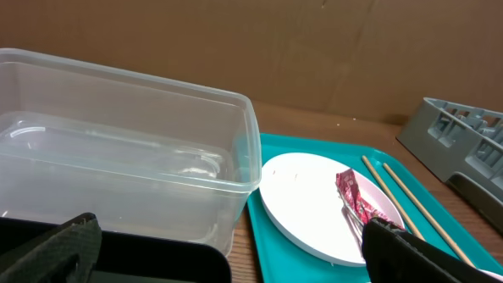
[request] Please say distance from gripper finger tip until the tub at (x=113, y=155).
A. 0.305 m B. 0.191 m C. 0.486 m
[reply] A. 0.305 m
